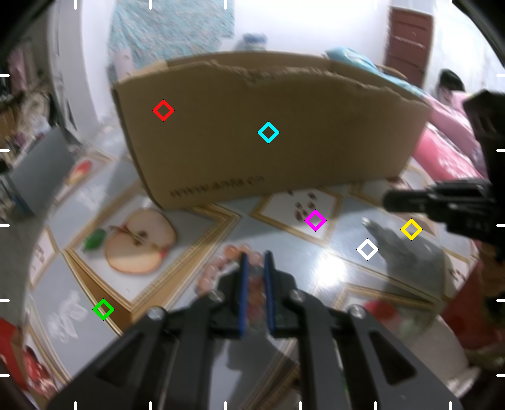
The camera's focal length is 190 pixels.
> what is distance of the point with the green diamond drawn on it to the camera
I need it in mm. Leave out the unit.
93
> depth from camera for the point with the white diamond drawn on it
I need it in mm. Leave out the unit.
133
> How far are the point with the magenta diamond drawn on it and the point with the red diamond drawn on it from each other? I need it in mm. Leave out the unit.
133
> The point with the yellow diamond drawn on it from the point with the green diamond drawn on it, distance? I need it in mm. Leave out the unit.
272
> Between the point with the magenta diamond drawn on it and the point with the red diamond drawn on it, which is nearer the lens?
point with the red diamond drawn on it
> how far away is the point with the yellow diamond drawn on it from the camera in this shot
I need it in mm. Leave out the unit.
146
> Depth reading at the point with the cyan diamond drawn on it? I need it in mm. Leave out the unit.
117
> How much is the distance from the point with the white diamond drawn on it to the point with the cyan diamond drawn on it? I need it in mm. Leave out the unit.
115
